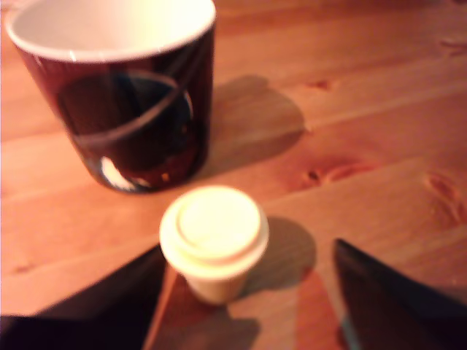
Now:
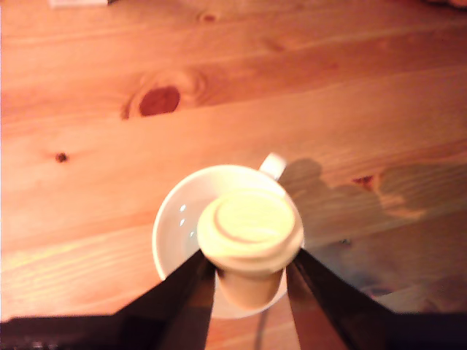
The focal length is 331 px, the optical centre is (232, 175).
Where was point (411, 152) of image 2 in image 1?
[363, 62]
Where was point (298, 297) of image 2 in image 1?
on the gripper
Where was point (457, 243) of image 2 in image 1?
[446, 120]
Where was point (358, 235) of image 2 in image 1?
[321, 123]
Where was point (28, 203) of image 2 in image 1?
out of view
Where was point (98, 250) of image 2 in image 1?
out of view
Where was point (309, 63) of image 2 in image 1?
[243, 20]
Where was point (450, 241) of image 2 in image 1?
[436, 120]
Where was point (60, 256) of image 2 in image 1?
out of view
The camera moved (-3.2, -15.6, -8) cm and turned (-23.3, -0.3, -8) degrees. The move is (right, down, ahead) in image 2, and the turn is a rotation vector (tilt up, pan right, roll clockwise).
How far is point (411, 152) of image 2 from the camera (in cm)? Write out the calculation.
Same point in image 1: (363, 62)
Lens distortion: small
Corrected for the turn = (363, 62) rotated by (23.3, 0.3, 8) degrees = (429, -96)
Parallax in y = -96 - 152 = -248 px
Pixels from centre = -96 - 175 = -271 px
Depth = (focal length * move down - pixels from centre * move ahead) / parallax = (331 * (-15.6) - (-271) * (-8)) / (-248) = (-5163.6 - 2168) / (-248) = -7331.6 / (-248) = 29.6 cm
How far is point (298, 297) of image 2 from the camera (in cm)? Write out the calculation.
Same point in image 1: it moves with the camera, so can't triangulate
Depth ~ 10.5 cm
